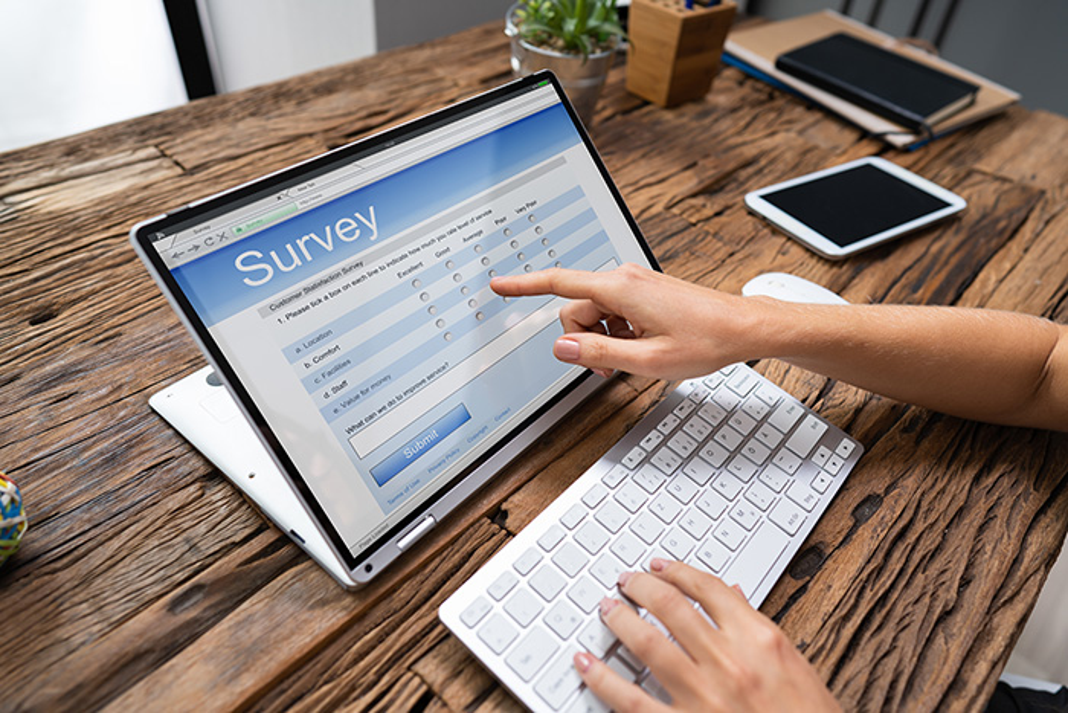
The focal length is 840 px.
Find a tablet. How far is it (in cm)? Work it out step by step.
Pixel: (853, 206)
Edge pixels: (749, 209), (963, 199)
Size in the image = √((963 - 749)² + (209 - 199)²) = 214 px
True size ≈ 22.4 cm
Depth = focal length × true size / size in the image = 840 × 22.4 / 214 = 87.9 cm
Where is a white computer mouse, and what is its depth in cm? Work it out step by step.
Pixel: (789, 289)
Edge pixels: (746, 283), (847, 303)
Size in the image = √((847 - 746)² + (303 - 283)²) = 103 px
True size ≈ 9.2 cm
Depth = focal length × true size / size in the image = 840 × 9.2 / 103 = 75.0 cm
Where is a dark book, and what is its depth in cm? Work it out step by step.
Pixel: (879, 80)
Edge pixels: (780, 55), (969, 104)
Size in the image = √((969 - 780)² + (104 - 55)²) = 195 px
True size ≈ 24.9 cm
Depth = focal length × true size / size in the image = 840 × 24.9 / 195 = 107.3 cm
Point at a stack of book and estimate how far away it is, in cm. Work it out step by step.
Pixel: (867, 75)
Edge pixels: (730, 35), (1013, 103)
Size in the image = √((1013 - 730)² + (103 - 35)²) = 291 px
True size ≈ 37.7 cm
Depth = focal length × true size / size in the image = 840 × 37.7 / 291 = 108.8 cm
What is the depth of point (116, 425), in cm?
60.0
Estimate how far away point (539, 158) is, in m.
0.636
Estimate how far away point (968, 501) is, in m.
0.613
